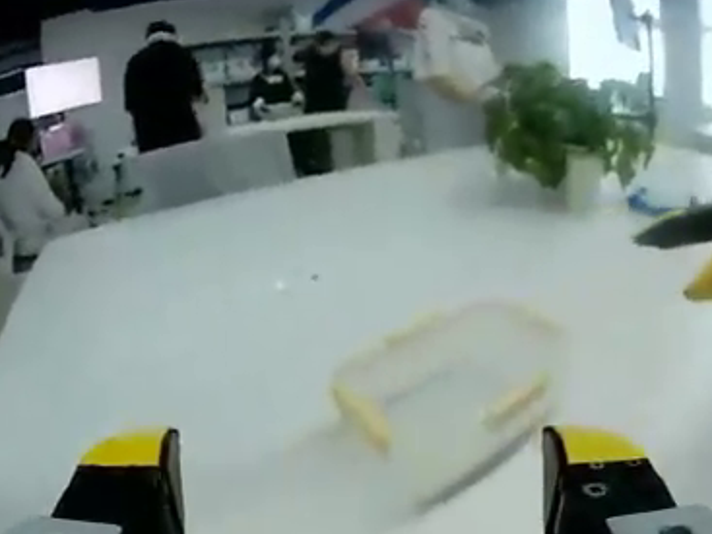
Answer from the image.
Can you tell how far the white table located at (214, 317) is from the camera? 50 centimeters.
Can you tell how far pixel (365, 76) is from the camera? 399 centimeters.
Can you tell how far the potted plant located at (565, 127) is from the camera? 68 centimeters.
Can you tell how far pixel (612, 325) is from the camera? 40 centimeters.
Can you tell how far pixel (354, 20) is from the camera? 398 centimeters.
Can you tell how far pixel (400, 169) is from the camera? 120 centimeters.
